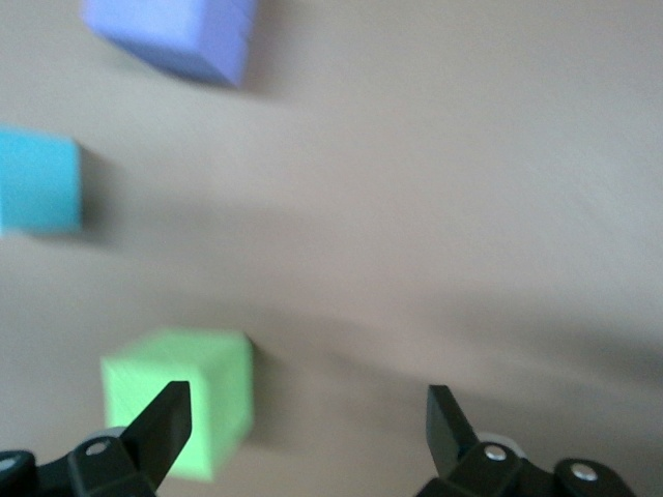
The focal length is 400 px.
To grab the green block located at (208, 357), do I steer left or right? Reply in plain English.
Left.
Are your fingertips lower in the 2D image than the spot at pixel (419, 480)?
No.
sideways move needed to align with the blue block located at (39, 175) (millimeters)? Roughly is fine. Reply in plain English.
Estimate: 172 mm to the left.
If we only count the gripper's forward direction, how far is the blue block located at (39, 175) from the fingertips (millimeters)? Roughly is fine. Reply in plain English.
Approx. 90 mm.
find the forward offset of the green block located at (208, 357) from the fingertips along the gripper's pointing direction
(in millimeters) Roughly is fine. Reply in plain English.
64 mm forward.
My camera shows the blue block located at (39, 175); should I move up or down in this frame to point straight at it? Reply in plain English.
It's up.
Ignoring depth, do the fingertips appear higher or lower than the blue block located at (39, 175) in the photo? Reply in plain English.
The fingertips are lower in the photo.
